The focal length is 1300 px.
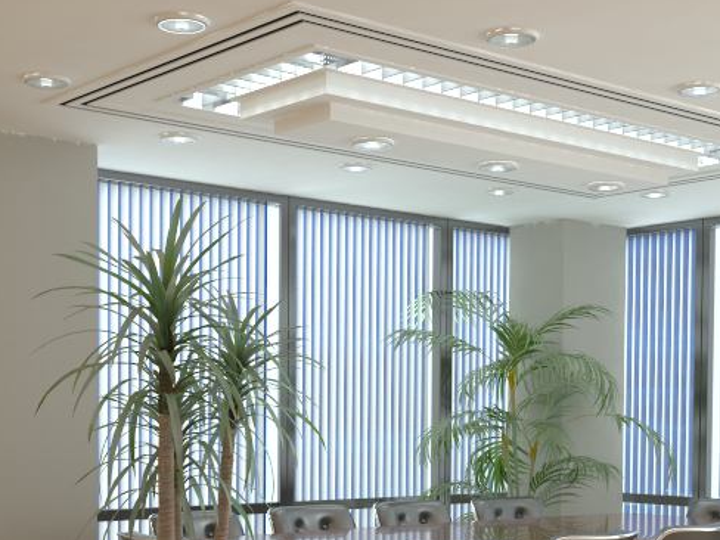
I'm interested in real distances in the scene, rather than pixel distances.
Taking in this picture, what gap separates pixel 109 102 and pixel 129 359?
8.26 feet

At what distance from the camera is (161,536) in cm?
379

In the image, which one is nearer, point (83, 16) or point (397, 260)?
point (83, 16)

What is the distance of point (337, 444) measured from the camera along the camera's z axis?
10048 millimetres

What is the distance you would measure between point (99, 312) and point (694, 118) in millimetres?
4016

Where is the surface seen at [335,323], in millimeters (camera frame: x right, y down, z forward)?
(-189, 420, 10099)

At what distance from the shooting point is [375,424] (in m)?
10.3

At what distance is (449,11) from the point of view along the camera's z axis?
5.44 m

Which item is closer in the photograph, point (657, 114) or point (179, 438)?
point (179, 438)

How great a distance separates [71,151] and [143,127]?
621 mm

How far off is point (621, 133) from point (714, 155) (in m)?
1.02

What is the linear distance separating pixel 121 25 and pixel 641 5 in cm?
213

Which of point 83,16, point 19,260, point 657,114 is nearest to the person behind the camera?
point 83,16

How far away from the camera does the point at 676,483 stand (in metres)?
10.8

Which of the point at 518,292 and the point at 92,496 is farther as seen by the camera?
the point at 518,292

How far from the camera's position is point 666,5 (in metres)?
5.36

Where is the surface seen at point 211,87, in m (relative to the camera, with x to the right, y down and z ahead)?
(-0.75, -0.90, 6.74)

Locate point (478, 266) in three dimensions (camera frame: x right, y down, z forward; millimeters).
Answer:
(1010, -21, 11205)

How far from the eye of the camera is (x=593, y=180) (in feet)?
26.5

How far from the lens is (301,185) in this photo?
9.33 metres

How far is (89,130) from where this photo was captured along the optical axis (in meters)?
7.64

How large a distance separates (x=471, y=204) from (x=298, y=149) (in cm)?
233

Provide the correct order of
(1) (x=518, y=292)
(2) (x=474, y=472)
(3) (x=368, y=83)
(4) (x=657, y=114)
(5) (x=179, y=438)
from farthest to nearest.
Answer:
1. (1) (x=518, y=292)
2. (2) (x=474, y=472)
3. (4) (x=657, y=114)
4. (3) (x=368, y=83)
5. (5) (x=179, y=438)
